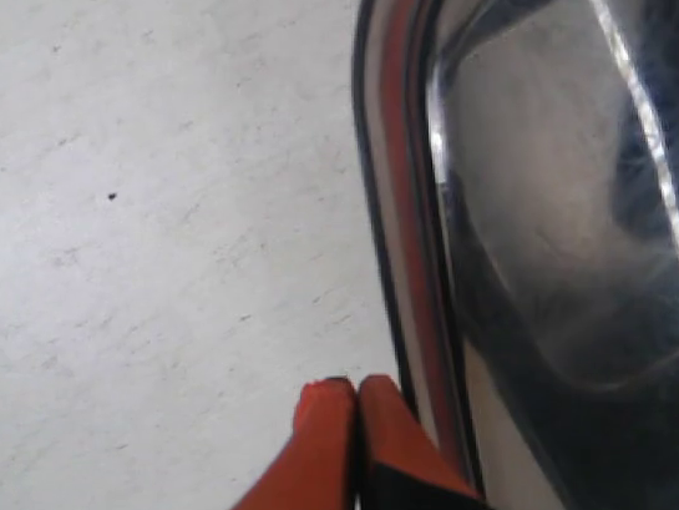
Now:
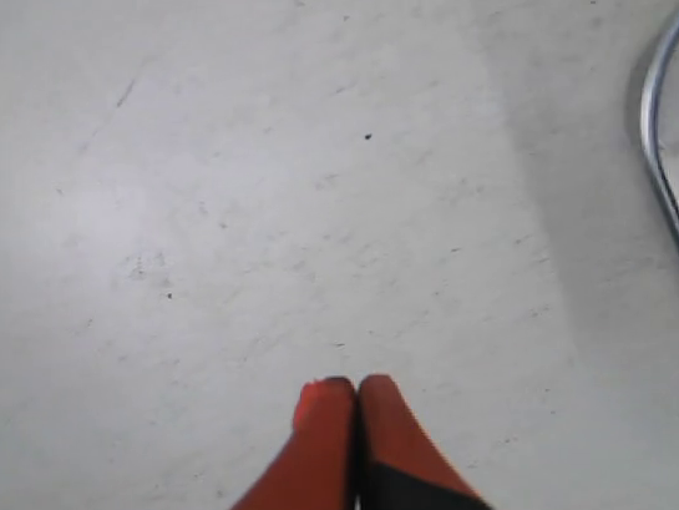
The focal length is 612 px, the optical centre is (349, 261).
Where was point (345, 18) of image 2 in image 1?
[53, 48]
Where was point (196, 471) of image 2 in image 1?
out of view
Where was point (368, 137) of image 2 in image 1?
[111, 198]
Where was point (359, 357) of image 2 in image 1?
[148, 456]
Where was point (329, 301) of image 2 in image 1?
[98, 398]
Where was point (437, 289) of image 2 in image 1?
[232, 366]
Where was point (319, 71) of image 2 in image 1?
[30, 118]
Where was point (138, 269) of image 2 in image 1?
out of view
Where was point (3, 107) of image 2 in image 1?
out of view
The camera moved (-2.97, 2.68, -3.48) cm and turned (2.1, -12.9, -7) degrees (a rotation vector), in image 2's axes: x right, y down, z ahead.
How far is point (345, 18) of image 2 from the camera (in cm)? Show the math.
Match in image 1: (53, 48)
Lens distortion: small
Without the rotation = (53, 48) rotated by (-2.1, 12.9, 7) degrees = (235, 64)
Parallax in x = 235 - 345 = -110 px
Pixels from centre = 235 - 349 = -114 px
Depth = (focal length · move right - pixels from centre · move ahead) / parallax = (612 · (-2.97) - (-114) · (-3.48)) / (-110) = (-1817.64 - 396.72) / (-110) = -2214.36 / (-110) = 20.1 cm
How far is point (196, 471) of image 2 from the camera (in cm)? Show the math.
Match in image 1: out of view, so can't triangulate
Estimated depth ≈ 26.7 cm
